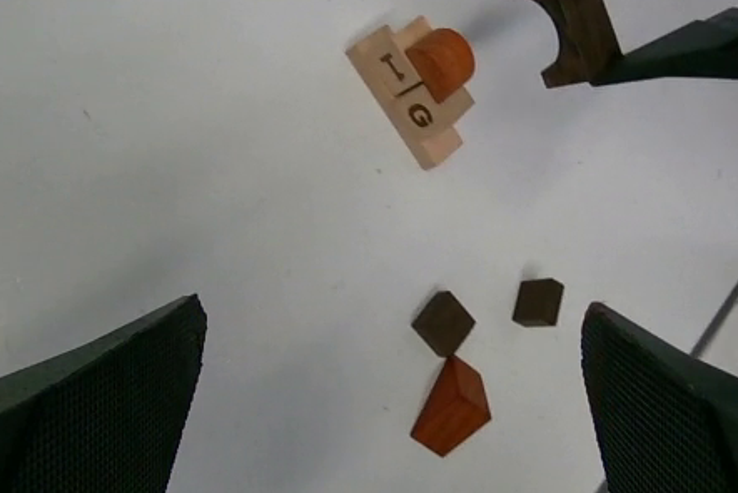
left or right: which way must the dark brown wooden cube at (538, 303) shift to be centred horizontally in the frame?

left

Is the reddish-brown wooden block at (456, 411) too wide to fit between gripper fingers that open to 2 cm? Reply YES or NO.

YES

In the image, does the dark brown wooden cube at (538, 303) appear up or down from the reddish-brown wooden block at (456, 411)?

up

